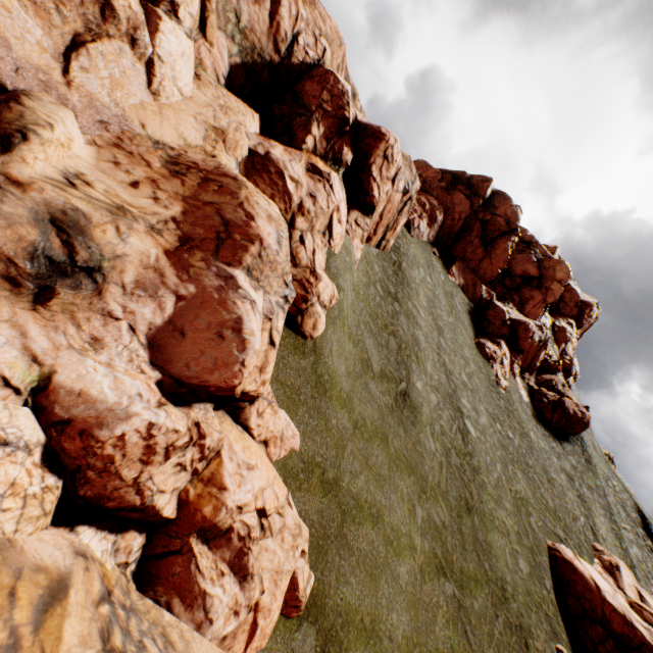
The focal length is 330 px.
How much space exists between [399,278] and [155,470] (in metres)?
21.7

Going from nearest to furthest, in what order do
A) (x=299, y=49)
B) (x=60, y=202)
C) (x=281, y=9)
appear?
1. (x=60, y=202)
2. (x=281, y=9)
3. (x=299, y=49)

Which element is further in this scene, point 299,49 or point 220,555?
point 299,49

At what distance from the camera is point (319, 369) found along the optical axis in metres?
13.6

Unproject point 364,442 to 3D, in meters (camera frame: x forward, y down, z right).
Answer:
(14.87, 5.27, 1.74)

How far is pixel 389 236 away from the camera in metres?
24.2

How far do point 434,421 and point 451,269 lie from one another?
72.7 feet

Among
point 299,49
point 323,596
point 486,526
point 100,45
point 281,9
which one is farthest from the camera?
point 486,526

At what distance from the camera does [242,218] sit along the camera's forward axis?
8.23m

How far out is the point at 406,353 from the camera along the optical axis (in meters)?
21.1

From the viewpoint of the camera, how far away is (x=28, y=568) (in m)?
4.25

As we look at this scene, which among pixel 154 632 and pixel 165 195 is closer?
pixel 154 632

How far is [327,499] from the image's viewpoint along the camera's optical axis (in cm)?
1188

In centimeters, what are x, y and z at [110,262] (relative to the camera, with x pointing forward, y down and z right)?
(635, -124, -420)

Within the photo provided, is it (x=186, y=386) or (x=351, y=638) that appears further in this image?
(x=351, y=638)

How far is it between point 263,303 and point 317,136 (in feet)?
41.7

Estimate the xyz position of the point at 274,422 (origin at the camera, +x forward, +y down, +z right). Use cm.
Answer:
(1048, 310, -165)

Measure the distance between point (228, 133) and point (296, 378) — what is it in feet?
29.6

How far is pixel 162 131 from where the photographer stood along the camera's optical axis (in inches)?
371

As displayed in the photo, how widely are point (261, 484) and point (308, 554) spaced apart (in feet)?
11.9

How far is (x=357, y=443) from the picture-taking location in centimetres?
1438

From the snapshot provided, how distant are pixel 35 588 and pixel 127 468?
1778mm

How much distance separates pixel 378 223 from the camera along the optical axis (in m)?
22.3
